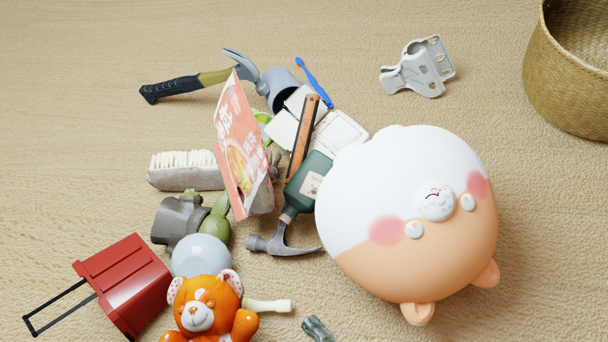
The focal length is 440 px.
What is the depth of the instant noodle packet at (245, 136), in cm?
69.7
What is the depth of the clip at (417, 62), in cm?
90.8
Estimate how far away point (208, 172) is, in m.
0.837
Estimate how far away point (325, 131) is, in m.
0.837
